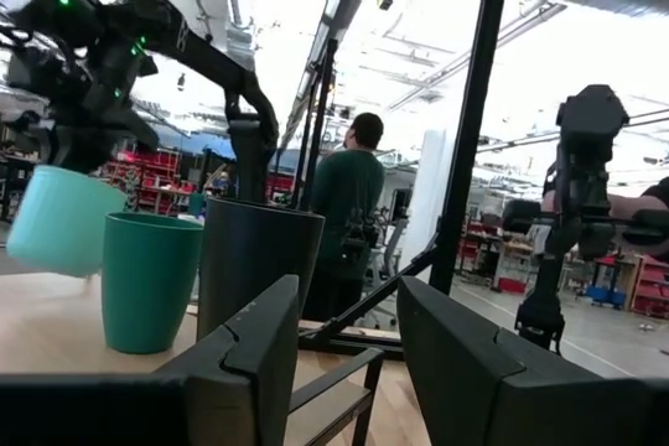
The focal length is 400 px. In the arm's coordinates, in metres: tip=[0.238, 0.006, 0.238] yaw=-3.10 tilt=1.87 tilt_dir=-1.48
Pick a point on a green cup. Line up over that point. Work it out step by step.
Green cup: pixel (151, 242)
Spot straight below the gripper: below the picture
Offset right in the picture ≈ -0.131 m
Offset up in the picture ≈ 0.185 m
Picture right, in the arm's axes = (cos(yaw), sin(yaw)) = (cos(-3.10), sin(-3.10)) = (-0.999, -0.042)
Picture up, in the arm's axes = (-sin(yaw), cos(yaw)) = (0.042, -0.999)
Move = offset right × picture right + offset up × picture up = -0.131 × (-0.999, -0.042) + 0.185 × (0.042, -0.999) = (0.139, -0.179) m
Target = tip + move = (0.238, 0.006) + (0.139, -0.179) = (0.377, -0.173) m
Length of the move = √(0.139² + (-0.179)²) = 0.227 m
Already lined up (within 0.02 m)? 0.227 ≥ 0.02, so no
